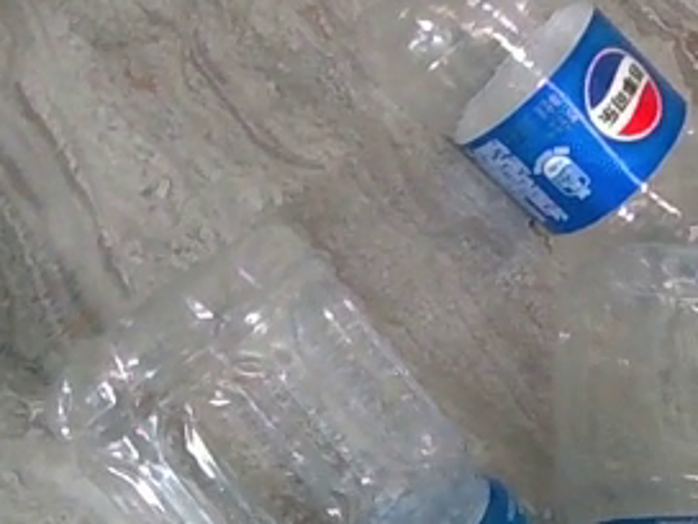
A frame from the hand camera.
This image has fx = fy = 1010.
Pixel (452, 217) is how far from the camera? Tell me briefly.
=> The range from the camera to pixel (452, 217) is 0.304 m.
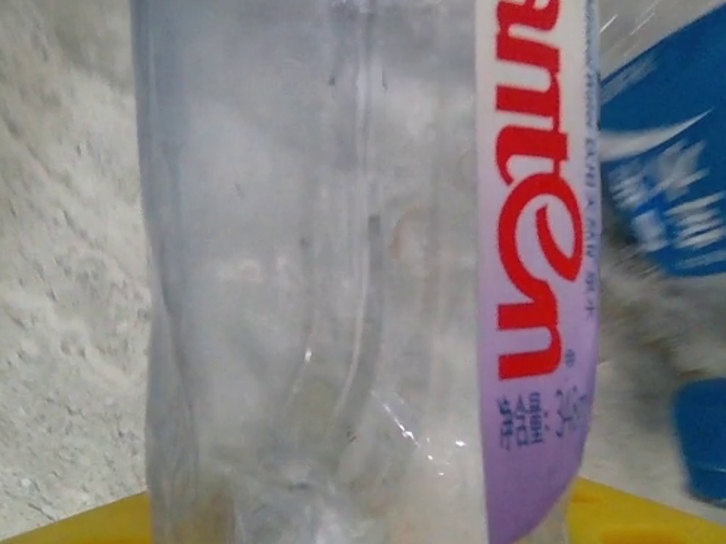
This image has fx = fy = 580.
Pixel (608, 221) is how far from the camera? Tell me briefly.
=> The range from the camera to pixel (608, 221) is 0.150 m.
